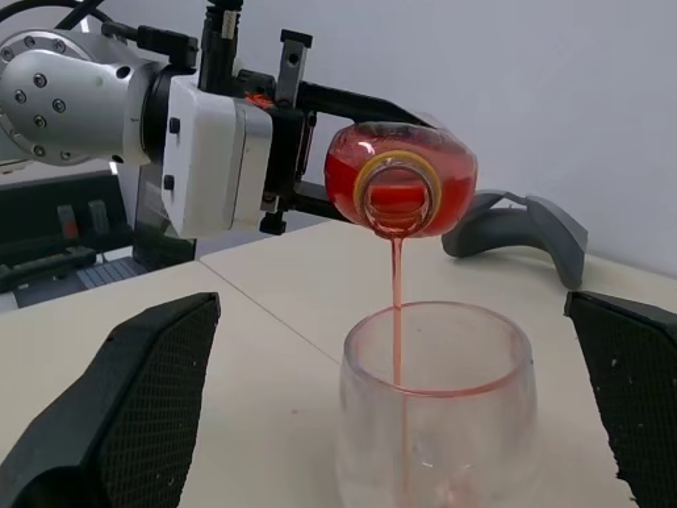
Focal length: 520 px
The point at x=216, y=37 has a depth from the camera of 18.6 cm.
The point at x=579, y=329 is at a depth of 9.8 cm.
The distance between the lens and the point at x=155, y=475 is 7.0 cm.
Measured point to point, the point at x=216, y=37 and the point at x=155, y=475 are 15.9 cm apart.
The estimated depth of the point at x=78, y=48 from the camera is 23.2 cm.
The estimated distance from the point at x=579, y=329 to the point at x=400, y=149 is 11.1 cm.
